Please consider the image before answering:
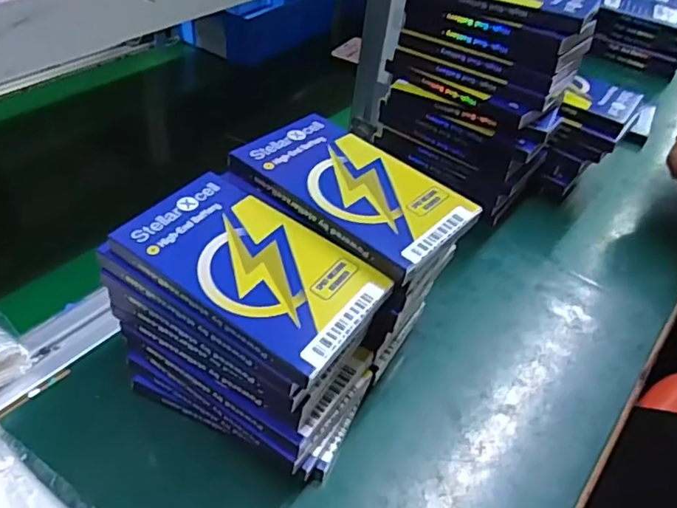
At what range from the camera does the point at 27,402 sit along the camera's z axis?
361 mm

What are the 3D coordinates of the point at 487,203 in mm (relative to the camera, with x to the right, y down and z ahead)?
(131, -44, 520)

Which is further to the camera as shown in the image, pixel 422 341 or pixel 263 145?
pixel 422 341

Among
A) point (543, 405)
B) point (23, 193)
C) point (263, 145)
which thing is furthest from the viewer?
point (23, 193)

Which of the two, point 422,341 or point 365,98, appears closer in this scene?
point 422,341

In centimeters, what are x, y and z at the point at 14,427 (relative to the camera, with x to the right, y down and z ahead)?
(-19.4, 10.4, 34.5)

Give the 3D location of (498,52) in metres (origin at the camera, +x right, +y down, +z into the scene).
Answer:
(0.125, -0.157, 0.462)

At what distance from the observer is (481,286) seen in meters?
0.480

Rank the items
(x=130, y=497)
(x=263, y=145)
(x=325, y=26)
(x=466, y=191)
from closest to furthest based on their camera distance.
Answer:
1. (x=130, y=497)
2. (x=263, y=145)
3. (x=466, y=191)
4. (x=325, y=26)

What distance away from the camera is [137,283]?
0.309m

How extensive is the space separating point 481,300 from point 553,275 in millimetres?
71

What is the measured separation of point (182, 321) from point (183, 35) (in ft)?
1.836

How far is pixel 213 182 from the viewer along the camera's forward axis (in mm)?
347

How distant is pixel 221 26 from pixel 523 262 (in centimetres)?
45.0

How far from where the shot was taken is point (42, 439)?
34.2 centimetres

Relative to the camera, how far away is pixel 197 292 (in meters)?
0.289

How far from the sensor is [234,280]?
0.970 feet

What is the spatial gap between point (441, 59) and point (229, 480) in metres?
0.358

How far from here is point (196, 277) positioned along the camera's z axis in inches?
11.59

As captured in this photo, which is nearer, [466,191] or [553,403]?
[553,403]

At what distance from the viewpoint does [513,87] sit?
18.24 inches

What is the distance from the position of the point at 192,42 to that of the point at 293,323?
1.898ft

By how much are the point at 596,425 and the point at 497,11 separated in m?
0.309
